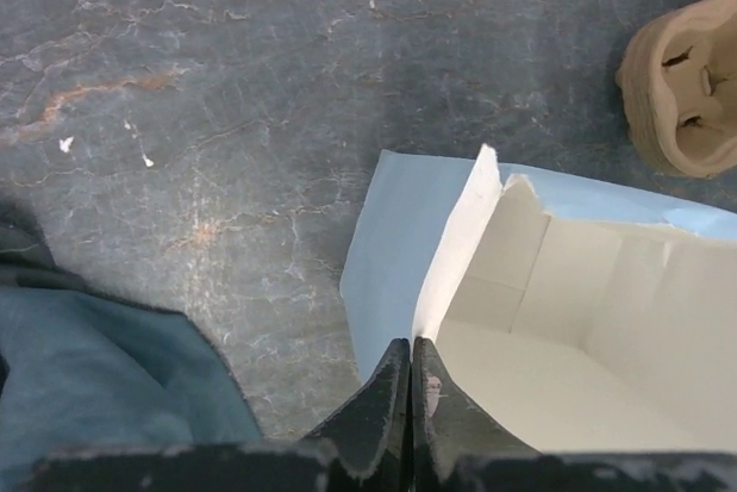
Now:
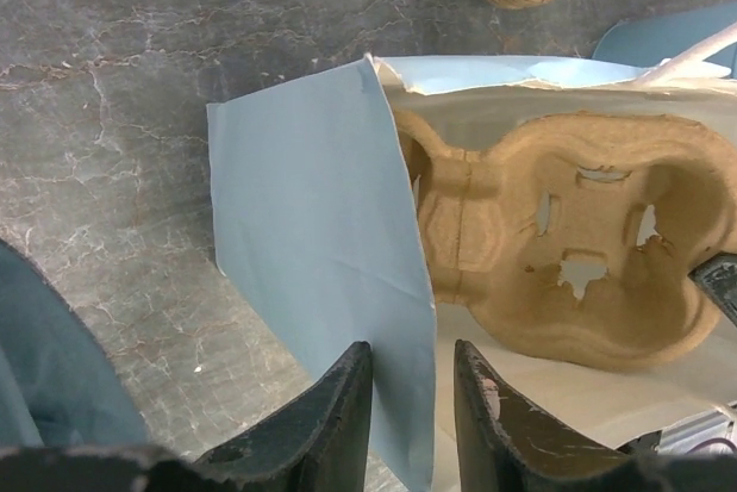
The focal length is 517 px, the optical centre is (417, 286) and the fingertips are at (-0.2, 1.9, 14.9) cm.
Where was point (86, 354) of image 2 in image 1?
[250, 435]
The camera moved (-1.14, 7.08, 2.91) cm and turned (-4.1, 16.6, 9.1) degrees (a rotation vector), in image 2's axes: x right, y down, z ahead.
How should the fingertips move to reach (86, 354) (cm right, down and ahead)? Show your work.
In image 1: (250, 435)
Lens distortion: small
Corrected for the turn = (250, 435) rotated by (4.1, -16.6, -9.1) degrees = (96, 454)
Shift in y = 454 - 354 = 100 px
Pixels from centre = 454 - 286 = 168 px
Depth = (focal length · move down - pixels from centre · move ahead) / shift = (517 · 7.08 - 168 · 2.91) / 100 = (3660.36 - 488.88) / 100 = 3171.48 / 100 = 31.7 cm
Right of the camera ≈ -20.6 cm
Down from the camera ≈ 4.2 cm
From the fingertips = (right, down, depth) - fingertips = (-20.6, 4.2, 31.7) - (-0.2, 1.9, 14.9) = (-20.4, 2.3, 16.8) cm
Would the fingertips close on that exact spot? no
